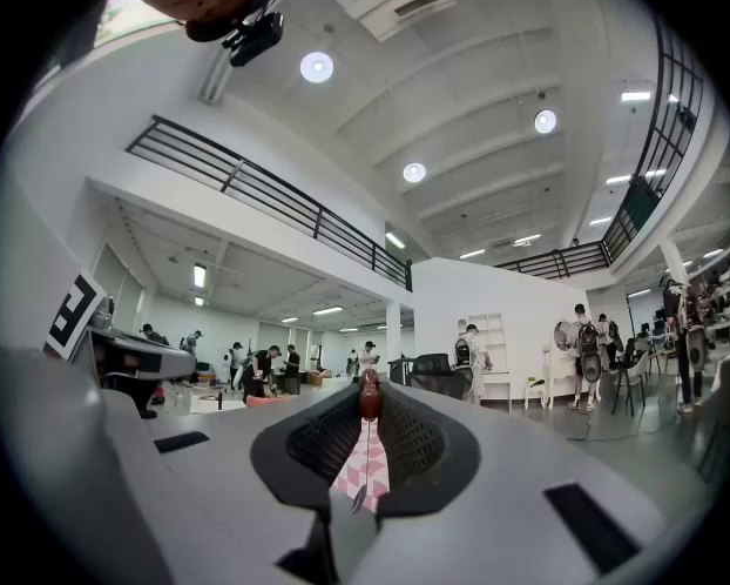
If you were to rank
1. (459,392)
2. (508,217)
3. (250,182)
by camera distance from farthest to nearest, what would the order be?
(508,217)
(250,182)
(459,392)

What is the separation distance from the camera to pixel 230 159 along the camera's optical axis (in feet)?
6.37

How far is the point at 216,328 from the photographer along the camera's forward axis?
543.1 centimetres

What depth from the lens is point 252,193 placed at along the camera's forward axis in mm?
2213

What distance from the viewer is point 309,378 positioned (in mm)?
7350

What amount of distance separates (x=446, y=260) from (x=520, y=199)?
428.7cm

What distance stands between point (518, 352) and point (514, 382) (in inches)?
23.02

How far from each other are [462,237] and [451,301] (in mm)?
4747

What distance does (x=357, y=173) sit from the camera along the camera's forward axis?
160.04 inches

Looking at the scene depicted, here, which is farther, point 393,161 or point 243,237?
point 393,161

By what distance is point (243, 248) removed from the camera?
2.47m

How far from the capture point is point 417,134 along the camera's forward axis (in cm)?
360.6

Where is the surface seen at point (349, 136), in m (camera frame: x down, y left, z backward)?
(-4.086, 0.444, -3.803)

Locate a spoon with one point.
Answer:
(359, 498)

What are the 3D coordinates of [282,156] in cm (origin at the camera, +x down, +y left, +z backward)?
(-252.9, 155.5, -269.4)

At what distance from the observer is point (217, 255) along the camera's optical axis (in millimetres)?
2238

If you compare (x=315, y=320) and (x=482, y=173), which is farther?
(x=315, y=320)

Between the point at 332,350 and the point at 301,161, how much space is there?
7254 millimetres
